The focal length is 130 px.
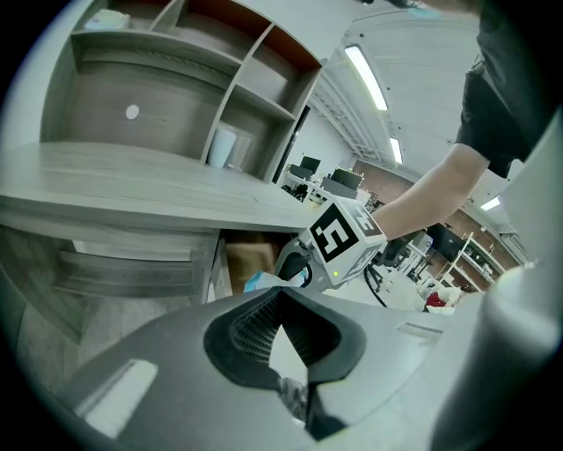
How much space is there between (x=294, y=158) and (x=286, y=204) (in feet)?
12.484

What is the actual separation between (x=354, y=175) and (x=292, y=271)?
2.592 meters

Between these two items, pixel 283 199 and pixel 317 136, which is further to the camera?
pixel 317 136

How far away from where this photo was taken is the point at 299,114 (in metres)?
0.427

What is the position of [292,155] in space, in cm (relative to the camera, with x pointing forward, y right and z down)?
(359.2, 31.3, -194.0)

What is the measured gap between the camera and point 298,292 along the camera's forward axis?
0.094 meters

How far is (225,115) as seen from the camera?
0.399m

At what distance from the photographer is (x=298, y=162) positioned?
12.416 feet

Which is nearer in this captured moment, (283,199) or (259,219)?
(259,219)

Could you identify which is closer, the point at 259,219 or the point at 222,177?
the point at 259,219

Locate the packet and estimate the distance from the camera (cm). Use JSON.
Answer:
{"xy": [259, 282], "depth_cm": 20.7}

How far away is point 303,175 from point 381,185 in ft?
10.669

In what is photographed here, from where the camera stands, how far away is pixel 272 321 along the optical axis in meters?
0.090

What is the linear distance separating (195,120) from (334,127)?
4.599m

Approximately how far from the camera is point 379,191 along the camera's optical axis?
416.4 centimetres

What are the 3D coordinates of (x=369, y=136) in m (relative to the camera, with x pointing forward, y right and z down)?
(3.095, 2.574, -2.553)

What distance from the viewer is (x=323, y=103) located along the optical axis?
9.082 feet

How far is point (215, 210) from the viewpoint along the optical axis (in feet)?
0.534
